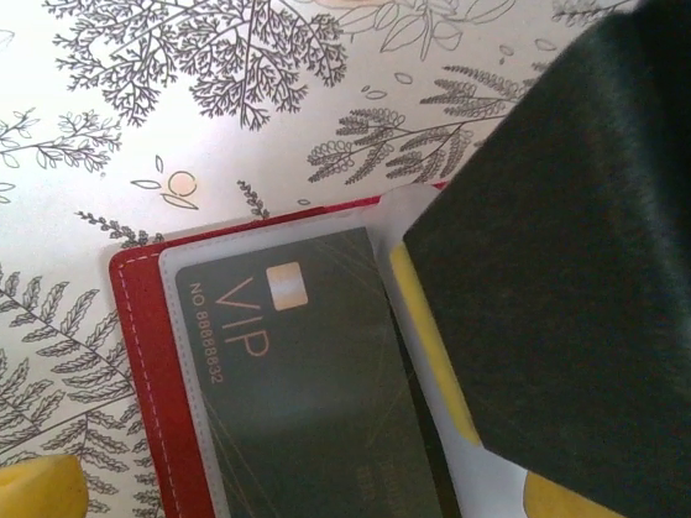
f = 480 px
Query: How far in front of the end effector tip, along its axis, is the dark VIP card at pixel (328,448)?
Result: about 20 millimeters
